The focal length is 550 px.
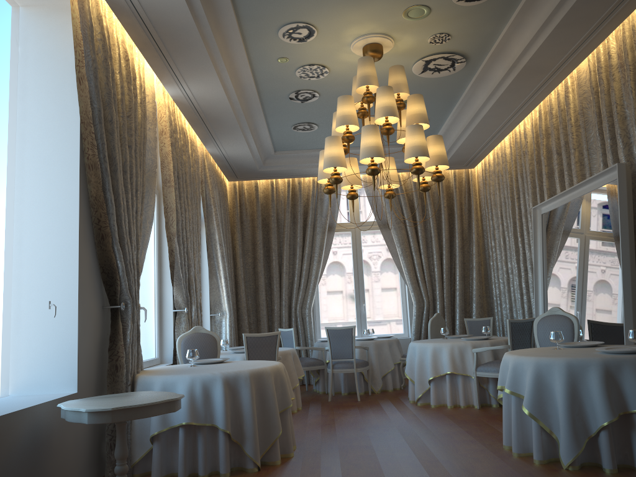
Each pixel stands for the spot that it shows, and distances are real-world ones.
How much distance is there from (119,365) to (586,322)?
4.98m

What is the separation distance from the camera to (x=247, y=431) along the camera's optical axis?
464cm

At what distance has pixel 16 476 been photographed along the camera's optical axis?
3.42m

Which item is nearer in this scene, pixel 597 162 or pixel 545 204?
pixel 597 162

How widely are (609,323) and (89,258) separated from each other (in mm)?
5134

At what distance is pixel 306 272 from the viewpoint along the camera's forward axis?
422 inches

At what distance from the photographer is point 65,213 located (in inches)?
178

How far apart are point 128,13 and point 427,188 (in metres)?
3.56

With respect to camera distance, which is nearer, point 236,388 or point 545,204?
point 236,388

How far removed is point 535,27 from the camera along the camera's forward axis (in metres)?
5.85

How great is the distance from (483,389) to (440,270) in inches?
149

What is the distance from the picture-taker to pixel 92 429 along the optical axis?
457cm

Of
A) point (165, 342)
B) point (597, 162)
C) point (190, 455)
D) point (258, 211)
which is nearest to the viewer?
point (190, 455)

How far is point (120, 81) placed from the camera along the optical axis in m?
5.29

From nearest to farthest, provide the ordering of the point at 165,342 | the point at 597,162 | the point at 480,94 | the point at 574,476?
1. the point at 574,476
2. the point at 597,162
3. the point at 165,342
4. the point at 480,94

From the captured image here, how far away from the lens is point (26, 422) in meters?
3.56

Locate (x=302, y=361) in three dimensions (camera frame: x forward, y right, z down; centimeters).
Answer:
(903, -26, 202)

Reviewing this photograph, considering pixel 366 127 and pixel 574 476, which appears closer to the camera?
pixel 574 476

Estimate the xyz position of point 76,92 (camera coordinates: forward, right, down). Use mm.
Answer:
(4669, -2045, -1240)

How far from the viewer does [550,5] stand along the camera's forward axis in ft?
17.9

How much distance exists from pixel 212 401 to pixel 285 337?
15.2ft

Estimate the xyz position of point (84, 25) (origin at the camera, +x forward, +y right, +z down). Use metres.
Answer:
(4.65, -1.97, -1.80)

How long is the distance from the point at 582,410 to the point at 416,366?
11.2 feet
